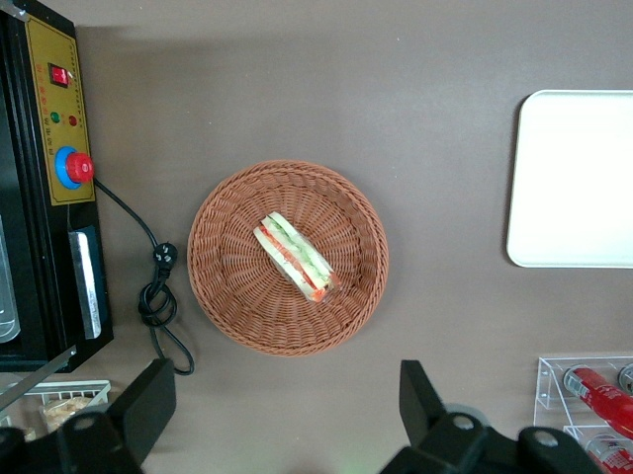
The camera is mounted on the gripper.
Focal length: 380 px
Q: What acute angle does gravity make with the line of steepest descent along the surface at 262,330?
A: 34°
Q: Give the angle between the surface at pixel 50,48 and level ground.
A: 88°
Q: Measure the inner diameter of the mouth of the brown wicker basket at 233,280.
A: 27.3 cm
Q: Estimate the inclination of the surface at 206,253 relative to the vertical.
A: 31°
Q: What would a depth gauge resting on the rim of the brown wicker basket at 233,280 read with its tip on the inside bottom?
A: 4.7 cm
